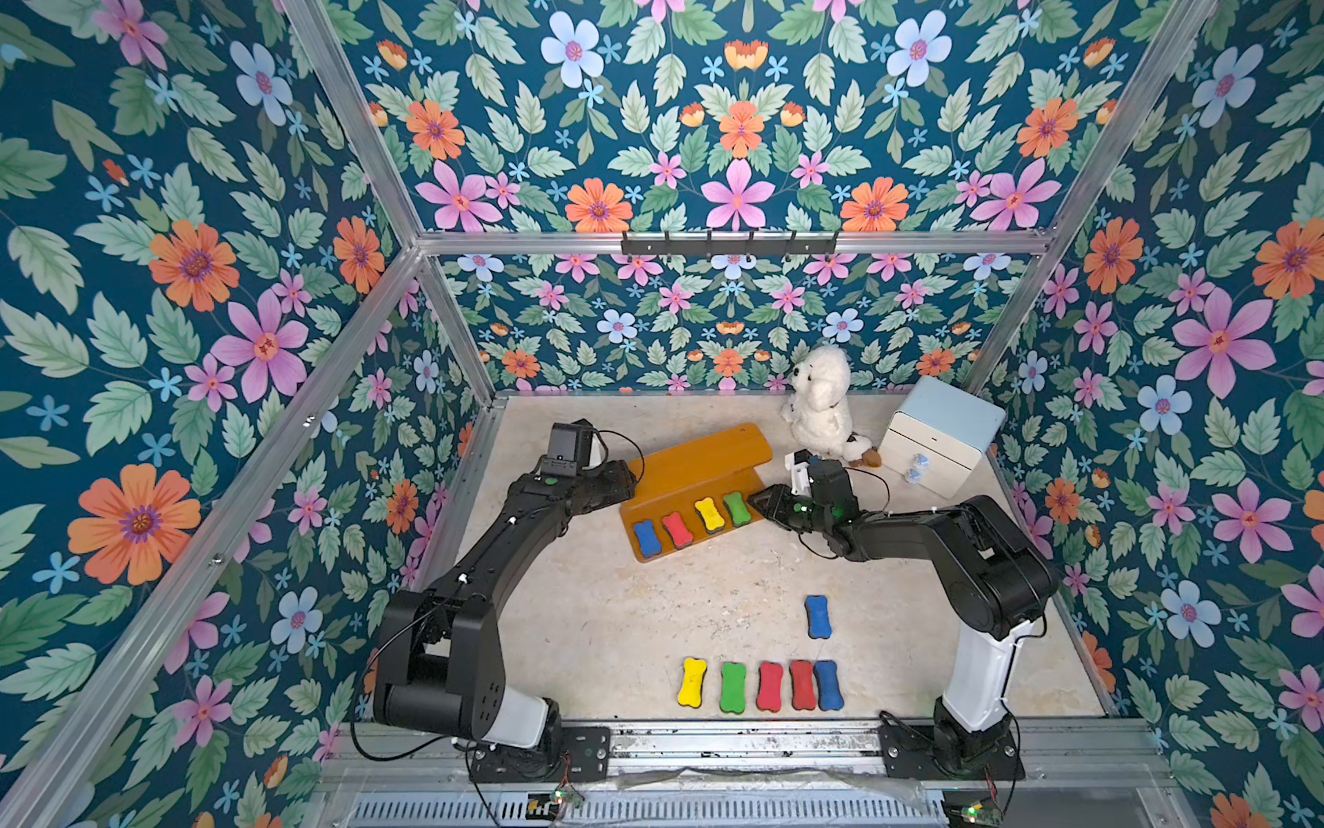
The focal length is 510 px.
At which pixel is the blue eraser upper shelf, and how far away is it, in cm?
(830, 695), 78.8 cm
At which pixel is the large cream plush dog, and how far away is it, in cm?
(819, 406), 99.0 cm
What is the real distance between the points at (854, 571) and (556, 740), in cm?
57.0
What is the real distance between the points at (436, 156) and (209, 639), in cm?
76.8
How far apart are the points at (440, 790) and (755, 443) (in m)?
0.73
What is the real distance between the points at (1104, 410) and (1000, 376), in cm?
30.1
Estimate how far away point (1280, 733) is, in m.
0.60
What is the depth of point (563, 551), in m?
0.96
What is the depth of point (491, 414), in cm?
122.3
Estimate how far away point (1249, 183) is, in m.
0.63
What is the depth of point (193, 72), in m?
0.56
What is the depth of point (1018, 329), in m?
1.08
